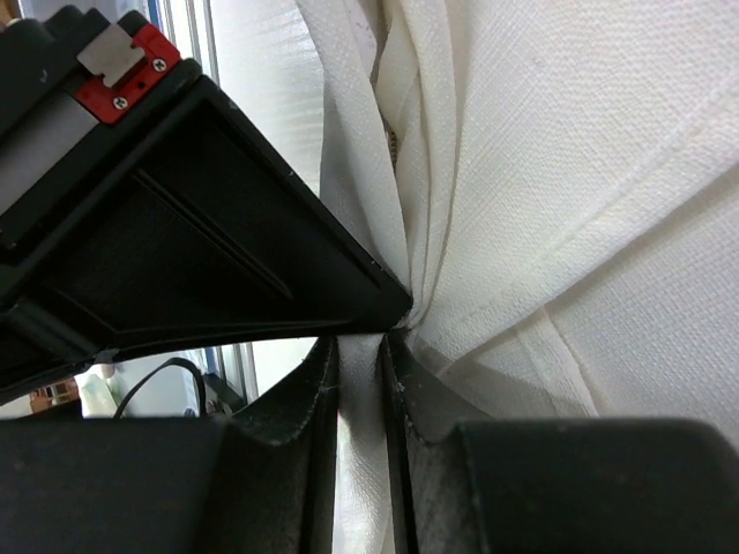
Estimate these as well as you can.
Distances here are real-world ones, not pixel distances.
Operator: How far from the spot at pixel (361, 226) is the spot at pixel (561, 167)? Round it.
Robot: 6 cm
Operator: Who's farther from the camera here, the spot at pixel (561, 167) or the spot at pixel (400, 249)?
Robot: the spot at pixel (400, 249)
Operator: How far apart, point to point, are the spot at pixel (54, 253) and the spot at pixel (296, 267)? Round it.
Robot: 5 cm
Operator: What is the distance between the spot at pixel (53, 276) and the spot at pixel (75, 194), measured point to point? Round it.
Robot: 2 cm
